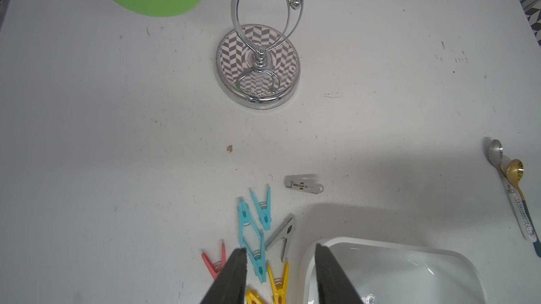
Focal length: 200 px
shift to point the fingers at the light blue clothespin at [257, 258]:
left: 1.3 cm and down: 18.3 cm
Vertical fingertip aim correction toward the red clothespin at [207, 262] (wrist cam):
down
Euclidean distance to the grey clothespin at [282, 233] from fingertips:
21.5 cm
the red clothespin at [207, 262] side relative to gripper (left/right):
left
